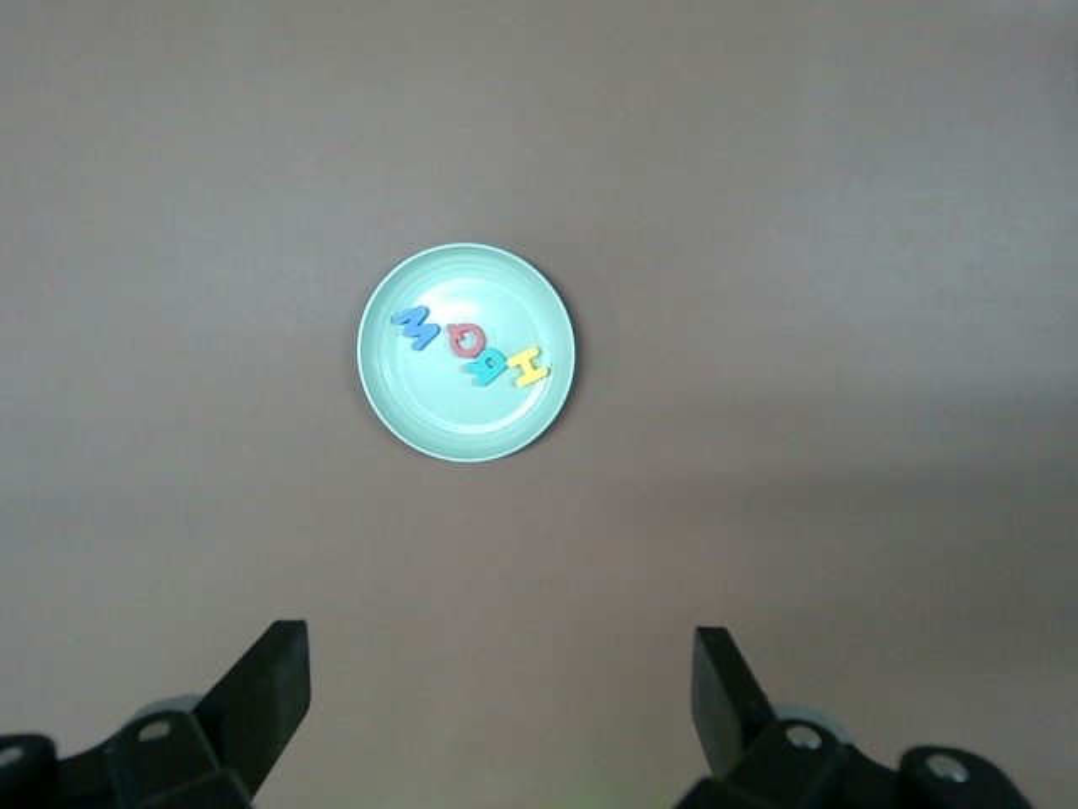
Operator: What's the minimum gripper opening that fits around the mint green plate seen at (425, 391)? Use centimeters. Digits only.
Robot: 19.8
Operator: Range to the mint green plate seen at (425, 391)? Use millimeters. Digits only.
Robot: 622
